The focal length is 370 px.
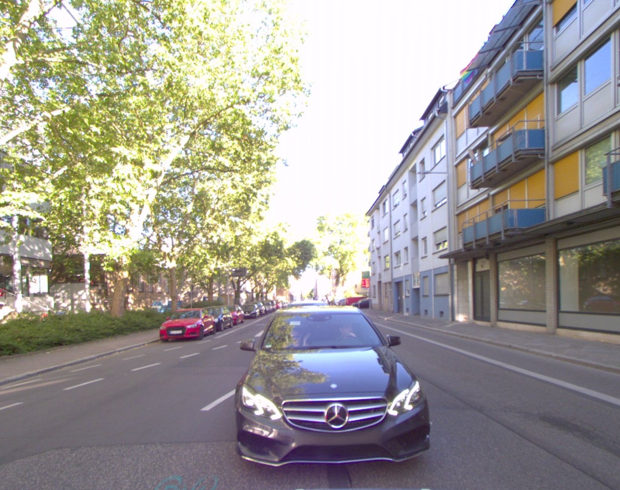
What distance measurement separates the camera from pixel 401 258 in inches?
1320

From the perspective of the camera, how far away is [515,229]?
13462 millimetres

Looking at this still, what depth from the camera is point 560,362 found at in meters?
9.04

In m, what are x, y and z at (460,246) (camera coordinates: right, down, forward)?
(8.35, 0.19, 21.23)

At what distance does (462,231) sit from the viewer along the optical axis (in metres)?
21.0

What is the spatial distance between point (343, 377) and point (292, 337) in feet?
4.53

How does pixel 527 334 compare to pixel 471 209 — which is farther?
pixel 471 209

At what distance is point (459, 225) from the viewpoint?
21.4 metres

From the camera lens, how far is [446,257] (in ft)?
66.6

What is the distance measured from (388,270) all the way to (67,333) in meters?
30.4

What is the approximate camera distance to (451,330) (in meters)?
17.4

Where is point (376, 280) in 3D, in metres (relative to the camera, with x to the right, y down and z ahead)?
(8.01, 4.53, 45.22)

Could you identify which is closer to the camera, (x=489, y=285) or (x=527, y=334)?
(x=527, y=334)

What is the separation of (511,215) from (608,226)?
3.07 m

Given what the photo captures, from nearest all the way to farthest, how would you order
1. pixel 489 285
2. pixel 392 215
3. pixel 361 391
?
pixel 361 391, pixel 489 285, pixel 392 215

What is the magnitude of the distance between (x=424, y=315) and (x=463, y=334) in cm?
1115

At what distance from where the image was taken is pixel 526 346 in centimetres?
1147

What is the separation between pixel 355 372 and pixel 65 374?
9068 millimetres

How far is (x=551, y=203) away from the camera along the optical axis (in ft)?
44.4

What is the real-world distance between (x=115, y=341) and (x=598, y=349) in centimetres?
1774

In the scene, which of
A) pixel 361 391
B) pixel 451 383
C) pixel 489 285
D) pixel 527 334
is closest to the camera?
pixel 361 391

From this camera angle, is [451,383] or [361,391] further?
[451,383]

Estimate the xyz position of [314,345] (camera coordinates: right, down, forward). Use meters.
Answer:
(0.07, 1.74, 6.23)
